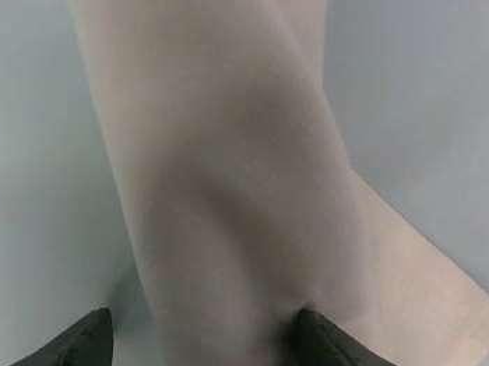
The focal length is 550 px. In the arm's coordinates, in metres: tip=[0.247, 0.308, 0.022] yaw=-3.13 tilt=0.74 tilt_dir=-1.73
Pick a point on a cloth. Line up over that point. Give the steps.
Cloth: pixel (254, 225)
Spot straight below the gripper: (203, 322)
Gap right in the image ≈ 0.010 m
Gap up in the image ≈ 0.028 m
Image right, in the arm's axes = (cos(yaw), sin(yaw)) = (cos(-3.13), sin(-3.13)) = (-1.000, -0.012)
Image up, in the arm's axes = (-sin(yaw), cos(yaw)) = (0.012, -1.000)
Move = gap right × image right + gap up × image up = 0.010 × (-1.000, -0.012) + 0.028 × (0.012, -1.000) = (-0.010, -0.028) m
Target = tip + move = (0.247, 0.308) + (-0.010, -0.028) = (0.237, 0.280) m
Length of the move = √((-0.010)² + (-0.028)²) = 0.030 m
Lined up before moving (within 0.02 m)? 0.030 ≥ 0.02, so no
